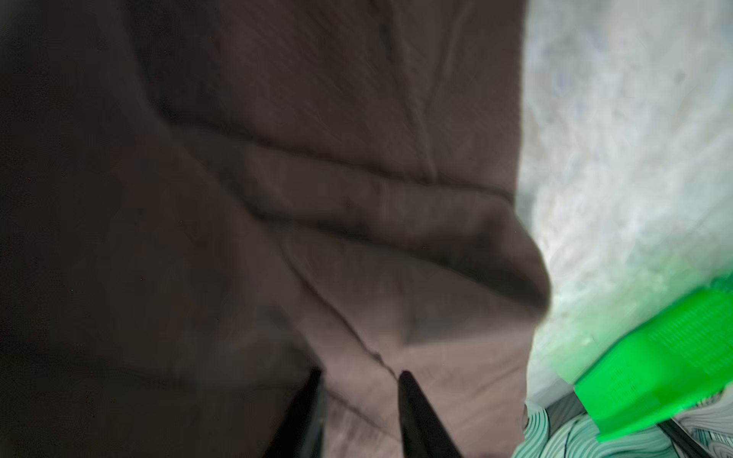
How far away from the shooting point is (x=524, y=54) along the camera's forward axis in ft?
0.198

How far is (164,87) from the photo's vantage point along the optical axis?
0.148ft

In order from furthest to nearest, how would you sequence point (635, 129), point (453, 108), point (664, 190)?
point (664, 190), point (635, 129), point (453, 108)

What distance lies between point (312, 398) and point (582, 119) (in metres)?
0.117

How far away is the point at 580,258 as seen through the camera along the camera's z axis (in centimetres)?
15.4

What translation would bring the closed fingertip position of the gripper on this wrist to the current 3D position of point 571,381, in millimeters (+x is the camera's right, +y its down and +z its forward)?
(465, 248, 472)

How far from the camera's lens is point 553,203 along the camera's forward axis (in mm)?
104

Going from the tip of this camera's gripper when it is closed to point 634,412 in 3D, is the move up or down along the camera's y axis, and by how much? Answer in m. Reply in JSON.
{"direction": "down", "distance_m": 0.230}

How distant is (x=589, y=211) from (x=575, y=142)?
0.168 feet

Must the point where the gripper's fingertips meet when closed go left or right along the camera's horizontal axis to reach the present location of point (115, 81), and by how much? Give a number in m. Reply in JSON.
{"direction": "left", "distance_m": 0.038}

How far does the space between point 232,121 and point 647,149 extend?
156mm

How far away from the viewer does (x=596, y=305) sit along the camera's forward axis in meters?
0.236

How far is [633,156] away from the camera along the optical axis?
0.348ft

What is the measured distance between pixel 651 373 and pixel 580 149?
0.537 m

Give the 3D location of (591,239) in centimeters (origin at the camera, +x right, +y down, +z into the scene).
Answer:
(12.8, 0.2, 14.2)

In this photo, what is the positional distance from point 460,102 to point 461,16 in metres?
0.016

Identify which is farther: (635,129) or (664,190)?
(664,190)

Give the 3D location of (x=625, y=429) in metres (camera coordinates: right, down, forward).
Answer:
(0.479, 0.326, 0.462)

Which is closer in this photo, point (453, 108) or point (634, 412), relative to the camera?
point (453, 108)

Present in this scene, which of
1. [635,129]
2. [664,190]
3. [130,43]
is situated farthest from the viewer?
[664,190]

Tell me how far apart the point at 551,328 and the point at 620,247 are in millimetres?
89

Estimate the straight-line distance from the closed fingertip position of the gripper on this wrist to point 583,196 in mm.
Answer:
119

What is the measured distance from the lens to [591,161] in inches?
3.83

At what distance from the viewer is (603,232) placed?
0.142 metres

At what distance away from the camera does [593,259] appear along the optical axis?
0.535ft

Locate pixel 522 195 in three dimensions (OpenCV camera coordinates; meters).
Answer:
(0.059, -0.014, 0.094)

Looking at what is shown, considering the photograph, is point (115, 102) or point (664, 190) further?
point (664, 190)
